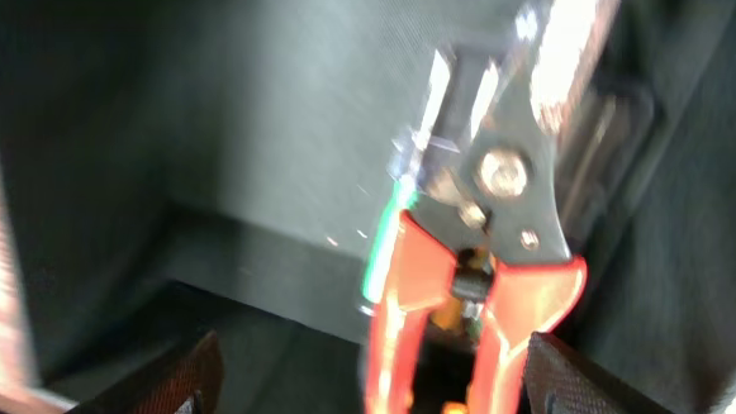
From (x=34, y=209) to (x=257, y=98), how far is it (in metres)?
0.087

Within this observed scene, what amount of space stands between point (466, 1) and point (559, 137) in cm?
6.8

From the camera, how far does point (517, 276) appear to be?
0.119 meters

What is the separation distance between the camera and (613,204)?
0.495ft

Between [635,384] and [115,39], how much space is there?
0.667 feet

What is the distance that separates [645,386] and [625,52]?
0.105m

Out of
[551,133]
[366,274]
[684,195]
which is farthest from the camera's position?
[366,274]

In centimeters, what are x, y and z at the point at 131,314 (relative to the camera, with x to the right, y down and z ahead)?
(-10.8, 4.9, 19.0)

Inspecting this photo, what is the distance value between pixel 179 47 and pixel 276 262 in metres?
0.104

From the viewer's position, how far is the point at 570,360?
0.251ft

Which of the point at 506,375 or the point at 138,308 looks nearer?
the point at 506,375

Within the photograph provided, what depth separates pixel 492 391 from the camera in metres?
0.126

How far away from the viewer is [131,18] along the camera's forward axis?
0.146m

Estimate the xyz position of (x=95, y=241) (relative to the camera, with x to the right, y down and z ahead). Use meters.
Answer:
(-0.105, 0.013, 0.160)

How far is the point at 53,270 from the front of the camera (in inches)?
5.68

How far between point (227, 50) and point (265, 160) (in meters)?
0.048

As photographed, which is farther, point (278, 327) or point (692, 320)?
point (278, 327)

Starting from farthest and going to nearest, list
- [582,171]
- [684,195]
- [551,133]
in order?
1. [582,171]
2. [684,195]
3. [551,133]

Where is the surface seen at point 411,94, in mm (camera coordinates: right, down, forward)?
(17, -43, 157)

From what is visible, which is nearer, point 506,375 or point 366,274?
point 506,375

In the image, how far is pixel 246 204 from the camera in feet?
0.639

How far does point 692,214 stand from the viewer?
115mm

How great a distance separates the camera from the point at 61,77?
0.417 ft
